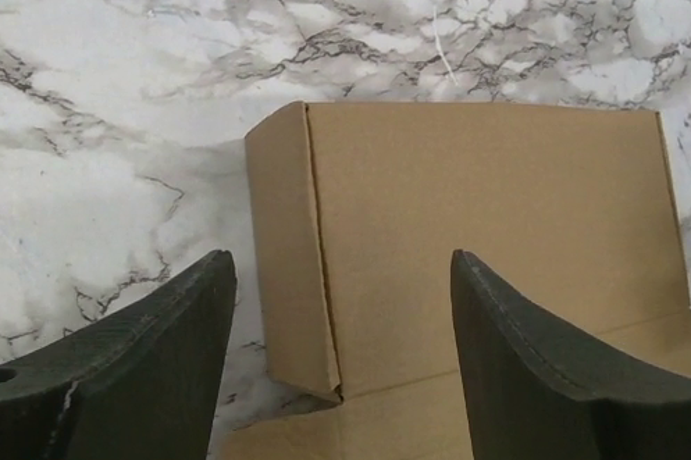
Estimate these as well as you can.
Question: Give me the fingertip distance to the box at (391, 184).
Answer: 5.6 cm.

